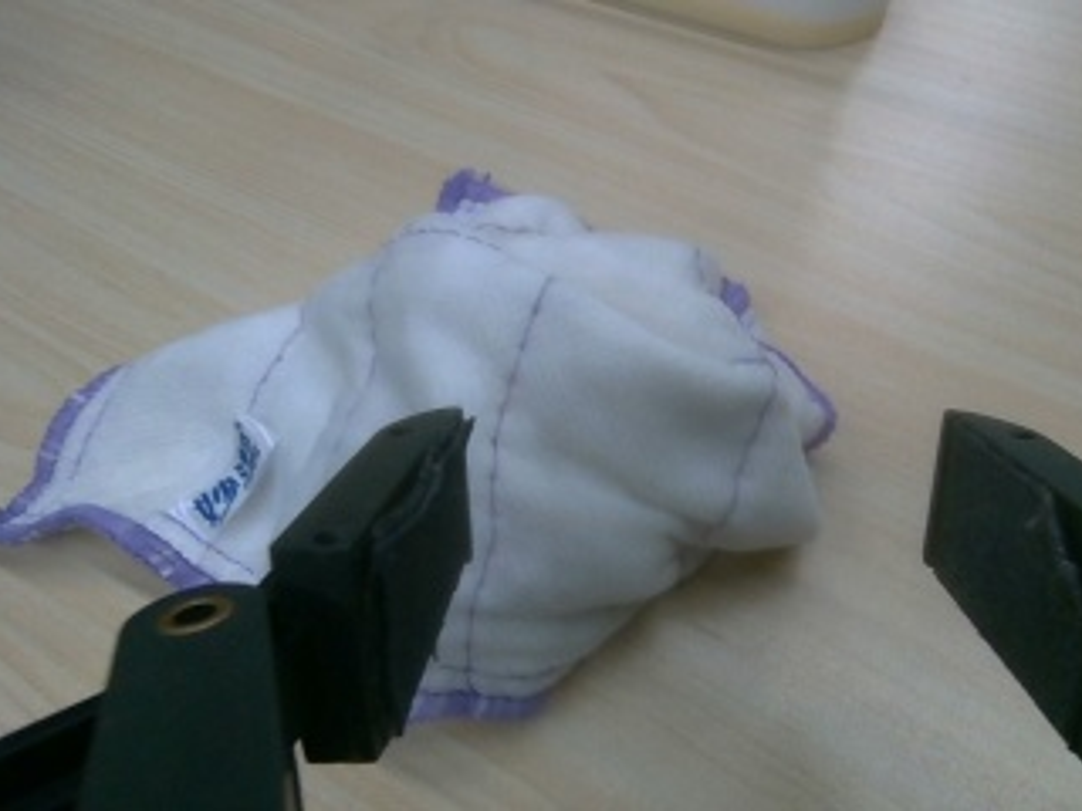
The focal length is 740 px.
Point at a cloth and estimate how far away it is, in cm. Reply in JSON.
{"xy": [566, 329], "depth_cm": 12.9}
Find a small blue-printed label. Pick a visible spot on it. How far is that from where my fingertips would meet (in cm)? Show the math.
Where the fingertips would meet: at (689, 448), depth ~ 11.2 cm
Small blue-printed label: at (211, 505), depth ~ 16.1 cm
Ahead = object depth - fingertip depth = 16.1 - 11.2 = 4.9 cm
Right of the fingertips ~ -10.1 cm
Down from the fingertips ~ 1.6 cm
Total distance = sqrt(ahead**2 + right**2 + down**2) = sqrt(4.9**2 + (-10.1)**2 + 1.6**2) = 11.3 cm
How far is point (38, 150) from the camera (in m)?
0.249
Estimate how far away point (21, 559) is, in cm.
16.4
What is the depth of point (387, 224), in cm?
22.4
